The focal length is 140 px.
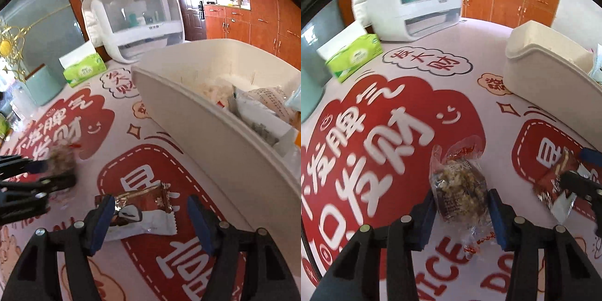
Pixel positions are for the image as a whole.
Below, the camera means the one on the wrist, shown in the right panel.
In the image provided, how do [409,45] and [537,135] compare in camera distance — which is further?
[409,45]

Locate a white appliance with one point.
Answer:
[415,18]

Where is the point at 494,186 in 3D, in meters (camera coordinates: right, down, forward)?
(0.040, 0.034, 0.127)

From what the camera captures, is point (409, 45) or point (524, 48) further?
point (409, 45)

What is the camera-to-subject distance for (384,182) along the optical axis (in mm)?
131

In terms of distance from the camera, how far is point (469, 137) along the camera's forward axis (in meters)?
0.149

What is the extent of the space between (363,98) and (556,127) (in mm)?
292

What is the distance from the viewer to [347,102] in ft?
0.621

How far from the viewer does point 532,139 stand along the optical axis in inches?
5.79

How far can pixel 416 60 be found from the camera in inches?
8.83

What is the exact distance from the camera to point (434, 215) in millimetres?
96

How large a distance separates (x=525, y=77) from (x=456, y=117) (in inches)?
3.95

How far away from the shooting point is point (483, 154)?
0.141 m

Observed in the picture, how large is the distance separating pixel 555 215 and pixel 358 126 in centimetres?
26.3

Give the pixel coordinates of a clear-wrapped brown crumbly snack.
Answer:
(461, 187)

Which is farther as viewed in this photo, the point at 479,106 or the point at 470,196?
the point at 479,106

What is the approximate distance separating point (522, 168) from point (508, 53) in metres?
0.133

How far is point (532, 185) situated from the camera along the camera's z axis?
12.5 centimetres

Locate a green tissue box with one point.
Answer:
(353, 55)

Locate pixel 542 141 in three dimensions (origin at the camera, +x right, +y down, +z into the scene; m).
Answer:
(0.109, -0.012, 0.146)
